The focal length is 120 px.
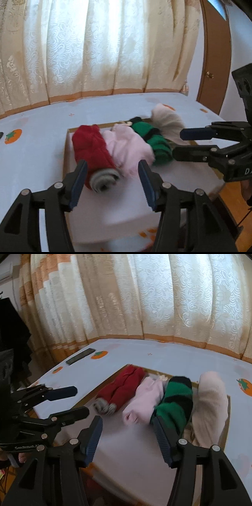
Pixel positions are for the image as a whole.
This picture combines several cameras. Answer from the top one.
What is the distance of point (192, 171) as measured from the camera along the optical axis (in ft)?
0.73

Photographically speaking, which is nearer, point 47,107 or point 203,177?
point 203,177

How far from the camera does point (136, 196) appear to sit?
17.3 centimetres

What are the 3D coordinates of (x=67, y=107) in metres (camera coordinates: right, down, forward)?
(-0.243, -0.083, 0.447)

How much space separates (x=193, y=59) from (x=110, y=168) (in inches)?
38.25

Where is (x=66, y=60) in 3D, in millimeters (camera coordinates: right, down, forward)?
(-234, -274, 388)

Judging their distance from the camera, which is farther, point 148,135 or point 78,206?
point 148,135

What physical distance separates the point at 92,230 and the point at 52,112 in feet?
1.40

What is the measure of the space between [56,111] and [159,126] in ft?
1.25

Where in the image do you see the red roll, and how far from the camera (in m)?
[92, 149], 0.195 m

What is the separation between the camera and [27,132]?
0.28 meters

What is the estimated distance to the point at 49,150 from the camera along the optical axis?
9.38 inches

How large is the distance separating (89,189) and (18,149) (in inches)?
9.44

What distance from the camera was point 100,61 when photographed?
458 millimetres

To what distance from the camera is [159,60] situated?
550mm

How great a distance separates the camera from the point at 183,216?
0.449 ft

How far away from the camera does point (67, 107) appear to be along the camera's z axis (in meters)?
0.44

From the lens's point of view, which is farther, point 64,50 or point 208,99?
point 208,99
